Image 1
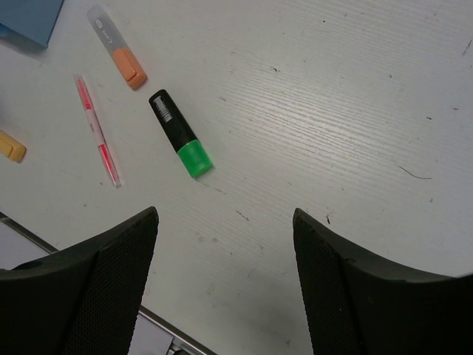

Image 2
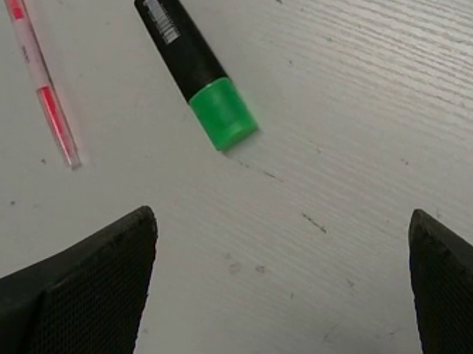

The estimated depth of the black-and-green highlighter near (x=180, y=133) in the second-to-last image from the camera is 30.4 cm.
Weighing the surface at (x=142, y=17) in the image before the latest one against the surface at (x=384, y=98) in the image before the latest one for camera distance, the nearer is the surface at (x=384, y=98) in the image before the latest one.
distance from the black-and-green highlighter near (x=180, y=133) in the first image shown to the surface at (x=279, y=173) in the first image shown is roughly 11.2 cm
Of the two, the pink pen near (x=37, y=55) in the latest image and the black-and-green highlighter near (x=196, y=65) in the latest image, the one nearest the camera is the black-and-green highlighter.
